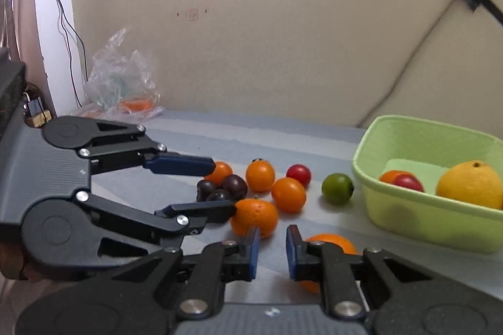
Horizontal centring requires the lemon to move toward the left.
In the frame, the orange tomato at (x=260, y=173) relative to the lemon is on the left.
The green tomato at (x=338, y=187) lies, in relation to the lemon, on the left side of it in the image.
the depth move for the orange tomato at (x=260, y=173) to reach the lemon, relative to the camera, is closer
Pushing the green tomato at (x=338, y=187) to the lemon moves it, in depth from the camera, closer
